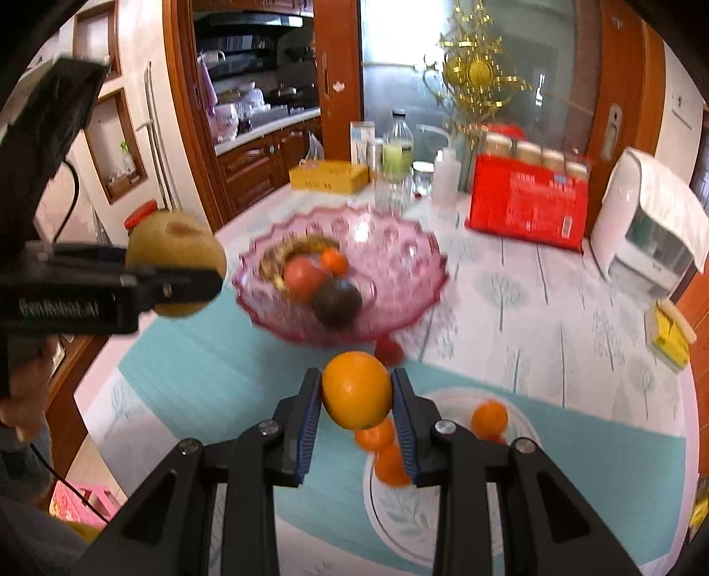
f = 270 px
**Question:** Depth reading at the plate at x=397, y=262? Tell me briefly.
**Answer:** 15.7 inches from the camera.

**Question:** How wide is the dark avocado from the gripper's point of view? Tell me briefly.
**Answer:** I'd put it at 2.3 inches.

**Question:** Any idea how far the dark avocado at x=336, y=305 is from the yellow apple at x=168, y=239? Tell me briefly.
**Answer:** approx 8.0 inches

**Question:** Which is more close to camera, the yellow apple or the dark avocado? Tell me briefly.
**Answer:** The yellow apple is closest.

